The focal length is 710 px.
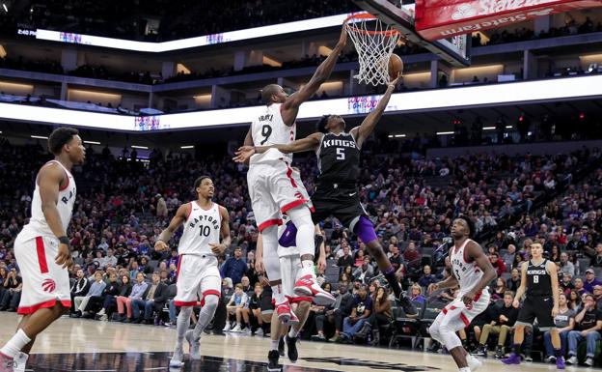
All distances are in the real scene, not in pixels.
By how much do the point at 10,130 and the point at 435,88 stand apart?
81.8ft

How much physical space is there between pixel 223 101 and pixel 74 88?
951 centimetres

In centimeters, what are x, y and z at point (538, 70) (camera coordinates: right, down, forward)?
(1004, -489, 2978)

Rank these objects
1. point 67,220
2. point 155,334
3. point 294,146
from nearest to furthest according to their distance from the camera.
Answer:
point 67,220, point 294,146, point 155,334

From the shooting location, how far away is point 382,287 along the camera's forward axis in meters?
14.0

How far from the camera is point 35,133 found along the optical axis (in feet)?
133

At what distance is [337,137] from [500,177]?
17.2 meters

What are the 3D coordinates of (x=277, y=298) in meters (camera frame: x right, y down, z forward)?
(-0.22, 1.06, 6.68)

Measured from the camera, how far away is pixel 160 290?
1673 centimetres

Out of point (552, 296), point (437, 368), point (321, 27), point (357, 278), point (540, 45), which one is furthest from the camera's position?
point (321, 27)

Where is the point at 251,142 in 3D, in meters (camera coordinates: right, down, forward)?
(-0.51, -0.45, 7.25)

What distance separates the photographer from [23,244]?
16.6ft

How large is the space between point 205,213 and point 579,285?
7573 millimetres

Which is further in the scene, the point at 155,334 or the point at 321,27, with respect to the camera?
the point at 321,27

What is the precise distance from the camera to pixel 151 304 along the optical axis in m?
16.8

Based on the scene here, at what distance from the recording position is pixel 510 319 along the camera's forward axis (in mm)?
12742

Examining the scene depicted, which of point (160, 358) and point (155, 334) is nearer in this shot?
point (160, 358)

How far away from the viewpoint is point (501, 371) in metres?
9.52

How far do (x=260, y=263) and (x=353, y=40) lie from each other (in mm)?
4290

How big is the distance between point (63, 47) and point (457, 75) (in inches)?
875

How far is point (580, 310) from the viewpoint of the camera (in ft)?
40.0

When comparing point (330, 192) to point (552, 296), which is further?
point (552, 296)

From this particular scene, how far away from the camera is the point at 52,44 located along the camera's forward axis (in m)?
40.0
